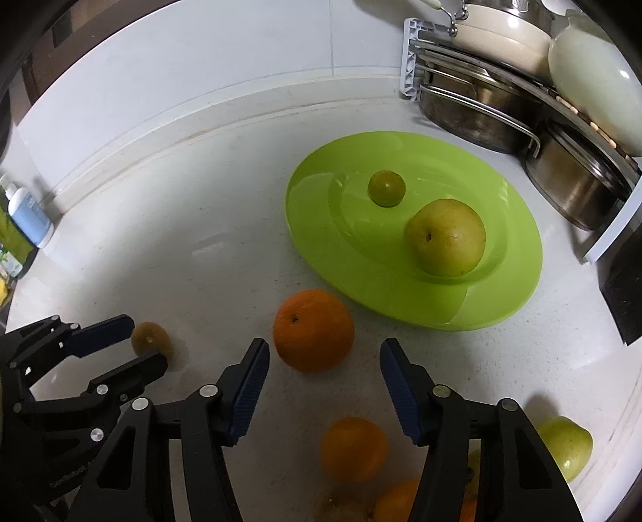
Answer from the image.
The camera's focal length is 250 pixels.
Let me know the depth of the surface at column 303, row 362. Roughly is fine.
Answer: 11 cm
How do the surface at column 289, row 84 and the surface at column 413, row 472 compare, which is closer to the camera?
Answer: The surface at column 413, row 472
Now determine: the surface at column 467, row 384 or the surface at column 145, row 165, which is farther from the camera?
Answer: The surface at column 145, row 165
